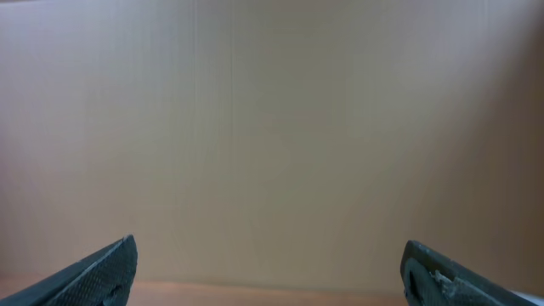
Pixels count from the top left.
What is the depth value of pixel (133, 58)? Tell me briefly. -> About 68 cm from the camera.
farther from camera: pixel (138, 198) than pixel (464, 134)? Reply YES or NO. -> YES
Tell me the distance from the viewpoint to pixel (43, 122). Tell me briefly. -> 73 cm or so.
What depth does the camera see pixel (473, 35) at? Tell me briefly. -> Approximately 56 cm.
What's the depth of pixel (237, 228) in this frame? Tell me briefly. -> Roughly 67 cm from the viewpoint.
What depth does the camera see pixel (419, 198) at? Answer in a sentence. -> Its depth is about 60 cm.
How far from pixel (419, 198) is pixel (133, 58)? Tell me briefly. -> Approximately 74 cm.
